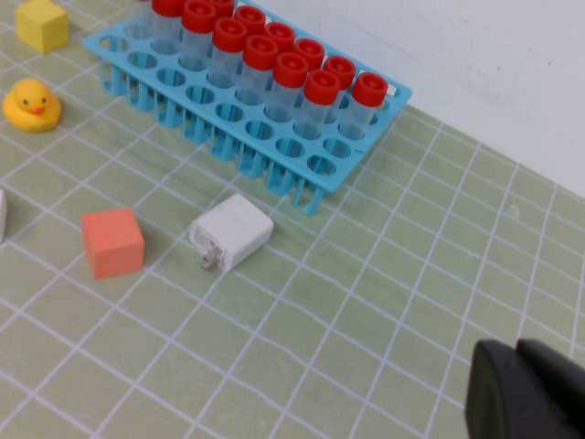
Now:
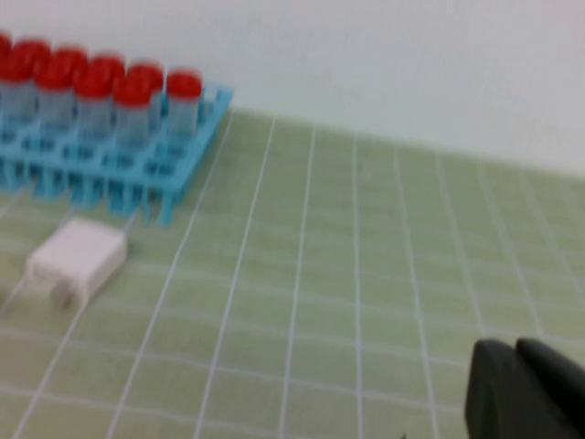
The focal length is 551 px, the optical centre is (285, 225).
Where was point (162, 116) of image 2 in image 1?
[339, 109]
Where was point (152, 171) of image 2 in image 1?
[314, 163]
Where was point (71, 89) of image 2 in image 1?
[271, 71]
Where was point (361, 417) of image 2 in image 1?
out of view
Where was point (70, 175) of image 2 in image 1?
[246, 146]
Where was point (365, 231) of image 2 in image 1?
[488, 279]
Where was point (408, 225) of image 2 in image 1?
[533, 286]
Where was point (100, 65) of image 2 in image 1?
[301, 54]
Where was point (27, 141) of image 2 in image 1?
[221, 106]
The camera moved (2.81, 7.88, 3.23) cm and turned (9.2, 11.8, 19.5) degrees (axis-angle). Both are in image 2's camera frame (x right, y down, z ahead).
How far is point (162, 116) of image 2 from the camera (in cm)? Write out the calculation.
In image 1: (339, 109)
Lens distortion: small
Corrected for the turn = (339, 109) rotated by (-9.2, -11.8, -19.5) degrees = (201, 205)
Parallax in y = 205 - 116 = 89 px
Pixels from centre = 205 - 225 = -20 px
Depth = (focal length * move down - pixels from centre * move ahead) / parallax = (551 * 7.88 - (-20) * 3.23) / 89 = (4341.88 - (-64.6)) / 89 = 4406.48 / 89 = 49.5 cm
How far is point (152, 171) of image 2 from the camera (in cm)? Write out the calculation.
In image 1: (314, 163)
Lens distortion: small
Corrected for the turn = (314, 163) rotated by (-9.2, -11.8, -19.5) degrees = (194, 263)
Parallax in y = 263 - 171 = 92 px
Pixels from centre = 263 - 225 = 38 px
Depth = (focal length * move down - pixels from centre * move ahead) / parallax = (551 * 7.88 - 38 * 3.23) / 92 = (4341.88 - 122.74) / 92 = 4219.14 / 92 = 45.9 cm
